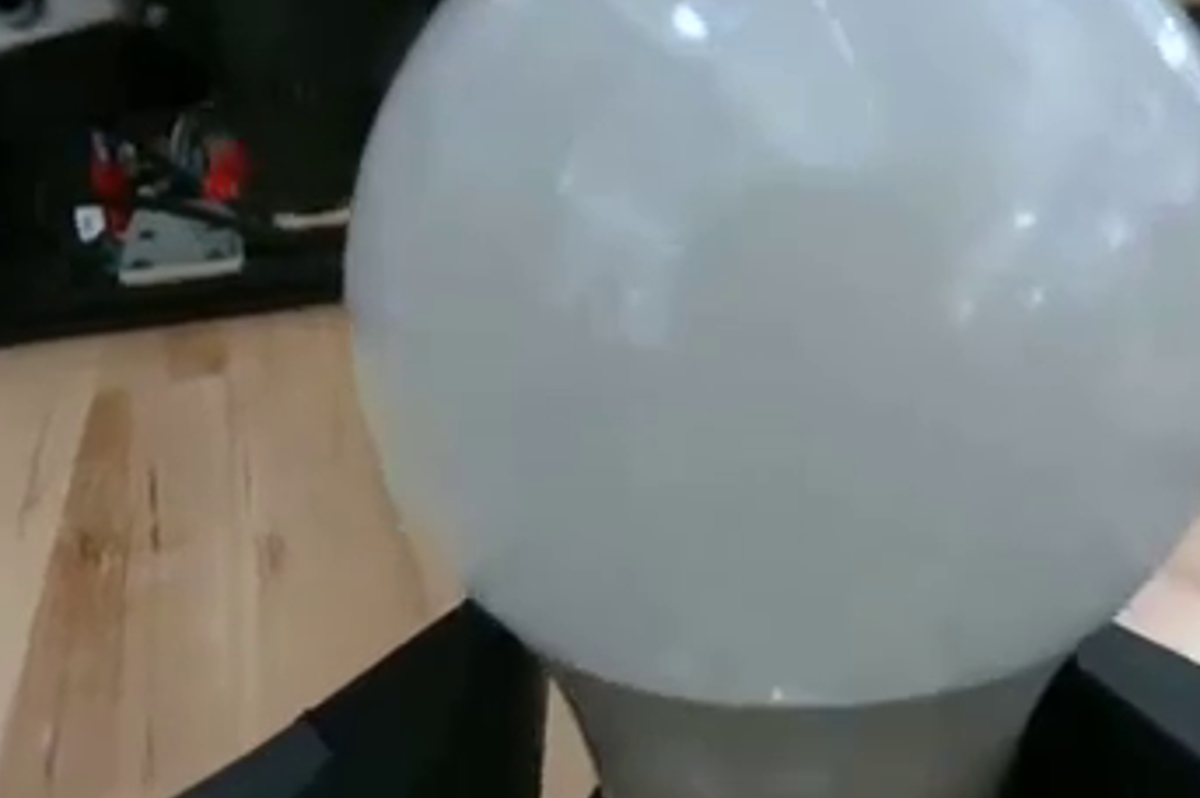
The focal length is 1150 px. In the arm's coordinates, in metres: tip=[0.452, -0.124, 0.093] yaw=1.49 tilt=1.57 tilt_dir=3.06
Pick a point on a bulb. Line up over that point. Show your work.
Bulb: at (806, 274)
Going straight down, the gripper lands: below the image
Error right in the image: about -0.003 m
Error up in the image: about -0.038 m (as if seen from straight overhead; perspective puts the point's pixel above the landing spot)
Image right, in the arm's axes = (cos(yaw), sin(yaw)) = (cos(1.49), sin(1.49)) = (0.081, 0.997)
Image up, in the arm's axes = (-sin(yaw), cos(yaw)) = (-0.997, 0.081)
Move = error right * image right + error up * image up = -0.003 * (0.081, 0.997) + (-0.038) * (-0.997, 0.081) = (0.038, -0.006) m
Target = tip + move = (0.452, -0.124) + (0.038, -0.006) = (0.490, -0.130) m
Length of the move = sqrt(0.038^2 + (-0.006)^2) = 0.038 m
Lined up already (within 0.02 m)? 0.038 >= 0.02, so no
